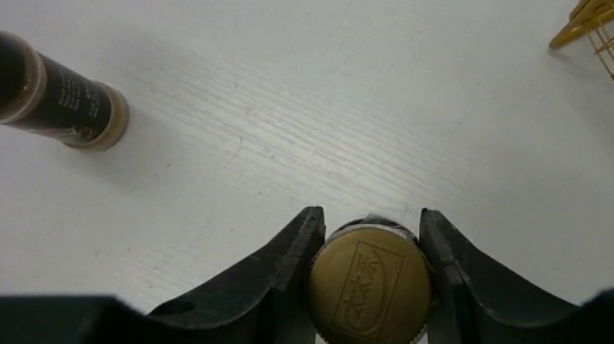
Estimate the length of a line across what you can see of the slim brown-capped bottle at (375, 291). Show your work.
Physical span ≈ 2.7 cm
Edge pixels: (308, 291), (432, 291)
Span in pixels = 432 − 308 = 124 px
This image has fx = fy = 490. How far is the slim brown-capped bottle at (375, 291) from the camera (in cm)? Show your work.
Distance from the camera = focal length × physical span / span in pixels = 490 × 2.7 / 124 = 10.7 cm
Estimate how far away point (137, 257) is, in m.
0.256
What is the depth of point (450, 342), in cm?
8.9
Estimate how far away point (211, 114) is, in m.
0.268
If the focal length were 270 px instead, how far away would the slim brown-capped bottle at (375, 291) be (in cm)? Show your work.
Distance from the camera = focal length × physical span / span in pixels = 270 × 2.7 / 124 = 5.9 cm
